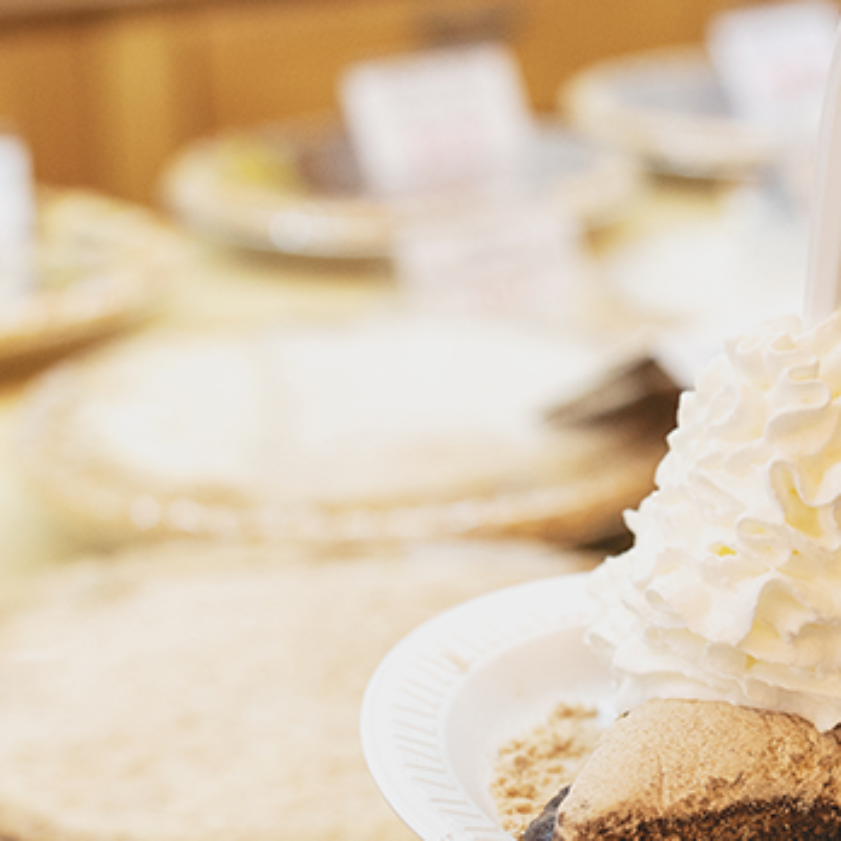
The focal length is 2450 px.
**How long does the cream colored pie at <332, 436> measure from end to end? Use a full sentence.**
Taking its longest dimension, the cream colored pie at <332, 436> measures about 20.8 cm.

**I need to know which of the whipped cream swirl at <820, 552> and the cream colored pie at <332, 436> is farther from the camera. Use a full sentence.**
In this photo, of the whipped cream swirl at <820, 552> and the cream colored pie at <332, 436>, the more distant one is the cream colored pie.

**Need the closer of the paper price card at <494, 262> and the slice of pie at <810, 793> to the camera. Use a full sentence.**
The nearer to the camera, of the paper price card at <494, 262> and the slice of pie at <810, 793>, is the slice of pie.

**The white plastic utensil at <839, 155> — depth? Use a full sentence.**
The range from the camera to the white plastic utensil at <839, 155> is 47.0 cm.

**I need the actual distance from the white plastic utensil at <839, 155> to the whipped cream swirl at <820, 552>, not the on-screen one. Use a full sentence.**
The straight-line distance between the white plastic utensil at <839, 155> and the whipped cream swirl at <820, 552> is 7.6 cm.

